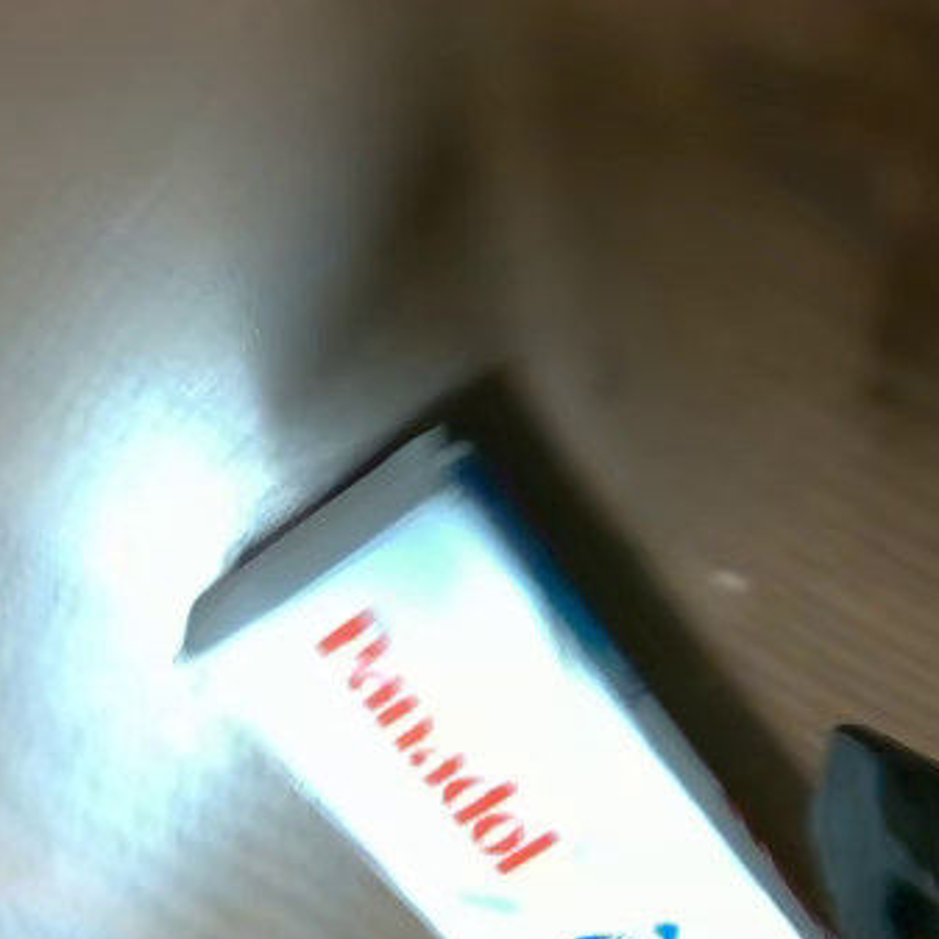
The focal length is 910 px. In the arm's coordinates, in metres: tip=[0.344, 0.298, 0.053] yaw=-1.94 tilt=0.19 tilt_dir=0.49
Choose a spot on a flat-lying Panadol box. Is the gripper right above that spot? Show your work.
Flat-lying Panadol box: pixel (402, 650)
Going straight down, the gripper lands at: (382, 651)
Gap right in the image ≈ 0.003 m
Gap up in the image ≈ 0.000 m
Image right, in the arm's axes = (cos(yaw), sin(yaw)) = (cos(-1.94), sin(-1.94)) = (-0.361, -0.933)
Image up, in the arm's axes = (-sin(yaw), cos(yaw)) = (0.933, -0.361)
Move = gap right * image right + gap up * image up = 0.003 * (-0.361, -0.933) + 0.000 * (0.933, -0.361) = (-0.001, -0.003) m
Goal = tip + move = (0.344, 0.298) + (-0.001, -0.003) = (0.343, 0.295) m
Distance to move = sqrt((-0.001)^2 + (-0.003)^2) = 0.003 m
Lined up (within 0.02 m)? 0.003 < 0.02, so yes
